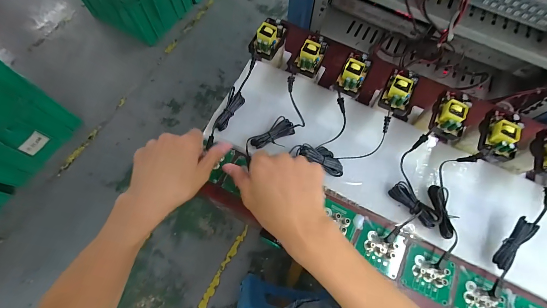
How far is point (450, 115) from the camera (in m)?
0.362
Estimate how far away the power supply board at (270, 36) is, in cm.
42.0
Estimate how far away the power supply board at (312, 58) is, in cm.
40.8
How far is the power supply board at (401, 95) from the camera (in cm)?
38.4
